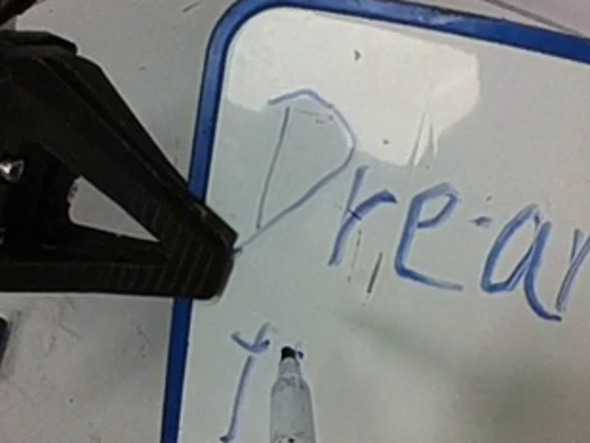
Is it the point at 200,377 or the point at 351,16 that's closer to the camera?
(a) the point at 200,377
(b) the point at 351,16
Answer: b
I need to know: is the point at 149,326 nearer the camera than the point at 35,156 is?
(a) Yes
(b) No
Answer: b
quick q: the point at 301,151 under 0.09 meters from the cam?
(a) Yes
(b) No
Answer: b
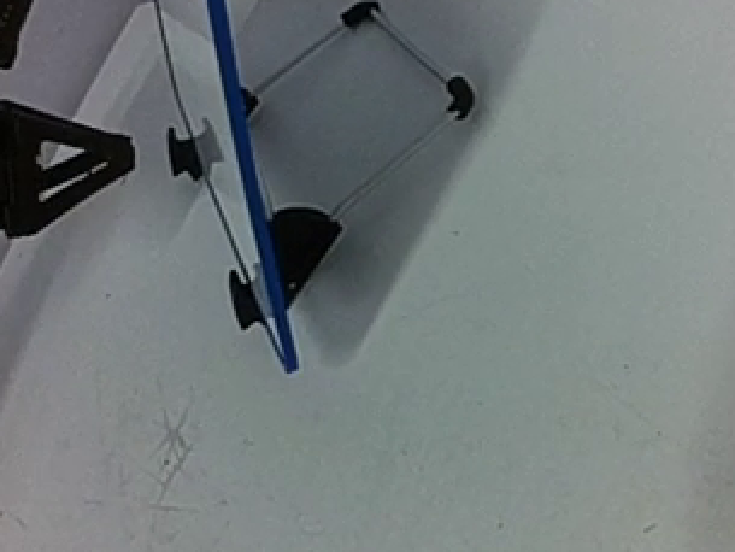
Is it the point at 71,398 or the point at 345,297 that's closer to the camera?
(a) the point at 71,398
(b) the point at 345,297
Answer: b
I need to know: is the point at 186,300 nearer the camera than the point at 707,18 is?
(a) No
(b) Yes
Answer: a
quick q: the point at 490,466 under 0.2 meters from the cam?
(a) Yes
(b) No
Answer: b
